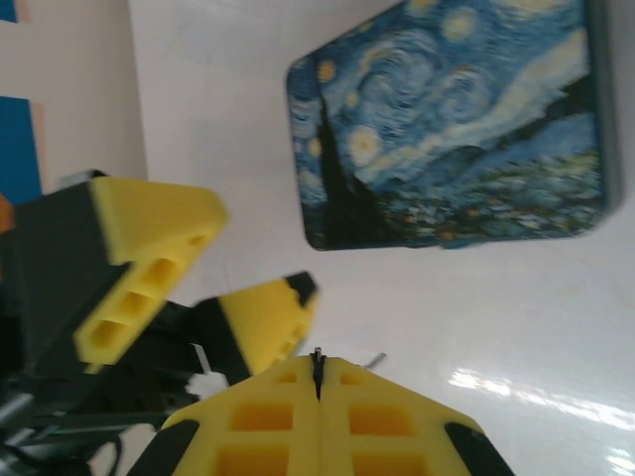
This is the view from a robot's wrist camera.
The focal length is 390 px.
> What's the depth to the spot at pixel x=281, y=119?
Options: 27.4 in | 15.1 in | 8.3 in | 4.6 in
15.1 in
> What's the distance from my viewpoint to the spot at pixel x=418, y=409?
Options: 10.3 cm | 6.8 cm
6.8 cm
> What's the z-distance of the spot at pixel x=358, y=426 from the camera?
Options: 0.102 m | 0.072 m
0.072 m
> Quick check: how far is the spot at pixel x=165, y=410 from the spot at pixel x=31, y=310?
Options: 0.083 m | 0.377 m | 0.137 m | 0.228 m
0.083 m
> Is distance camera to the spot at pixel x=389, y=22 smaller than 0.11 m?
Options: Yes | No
No
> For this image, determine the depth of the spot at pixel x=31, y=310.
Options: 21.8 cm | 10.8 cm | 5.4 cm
10.8 cm
